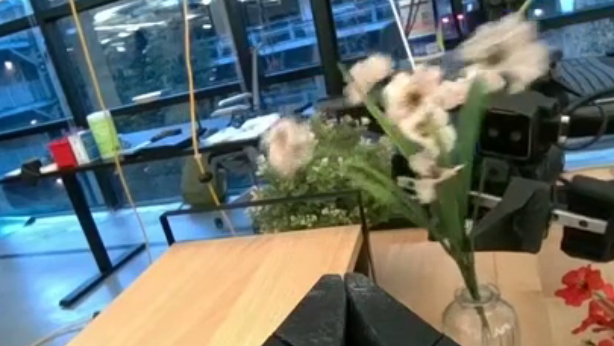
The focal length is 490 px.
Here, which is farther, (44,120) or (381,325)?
(44,120)

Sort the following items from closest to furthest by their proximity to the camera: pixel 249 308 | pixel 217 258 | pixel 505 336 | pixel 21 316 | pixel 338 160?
pixel 249 308
pixel 505 336
pixel 217 258
pixel 338 160
pixel 21 316

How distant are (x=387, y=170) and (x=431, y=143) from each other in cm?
24.6

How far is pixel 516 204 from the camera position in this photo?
36.6 cm

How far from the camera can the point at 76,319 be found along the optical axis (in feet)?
8.971

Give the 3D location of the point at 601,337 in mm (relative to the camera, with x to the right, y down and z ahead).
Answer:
(254, 142, 414)

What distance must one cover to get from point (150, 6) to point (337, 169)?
12.299 feet

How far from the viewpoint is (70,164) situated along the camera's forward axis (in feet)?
8.285

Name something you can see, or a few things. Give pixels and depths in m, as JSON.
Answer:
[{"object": "vase", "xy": [479, 314], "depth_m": 0.393}]

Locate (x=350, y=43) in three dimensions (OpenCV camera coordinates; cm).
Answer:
(29.9, -88.0, 344.3)

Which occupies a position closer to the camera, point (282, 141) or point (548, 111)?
point (548, 111)

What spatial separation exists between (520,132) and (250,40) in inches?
137.37

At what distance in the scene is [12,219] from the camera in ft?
15.564

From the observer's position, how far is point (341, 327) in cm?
7.8

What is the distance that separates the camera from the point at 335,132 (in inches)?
22.43

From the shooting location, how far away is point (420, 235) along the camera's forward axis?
75.1cm

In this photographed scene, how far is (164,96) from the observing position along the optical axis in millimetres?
4025

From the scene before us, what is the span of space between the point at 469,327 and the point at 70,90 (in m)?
4.493
